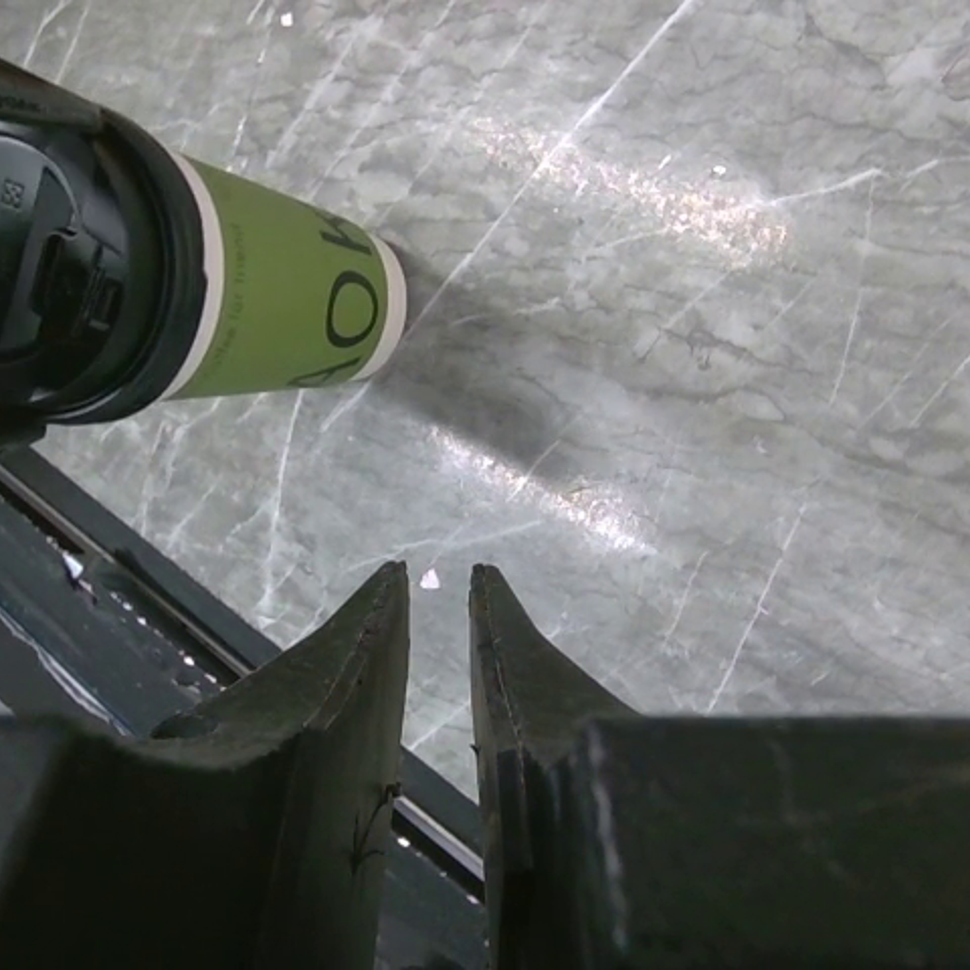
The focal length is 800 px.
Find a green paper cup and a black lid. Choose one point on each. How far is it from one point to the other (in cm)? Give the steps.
Green paper cup: at (81, 277), depth ≈ 19.9 cm
Black lid: at (45, 294), depth ≈ 20.5 cm
Offset across the image ≈ 1.3 cm
Depth offset = 20.5 - 19.9 = 0.6 cm
Straight-line distance = √(offset across the image² + depth offset²) = √(1.3² + 0.6²) = 1.4 cm
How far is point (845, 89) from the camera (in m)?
0.23
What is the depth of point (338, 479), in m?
0.34
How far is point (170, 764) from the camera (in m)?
0.04
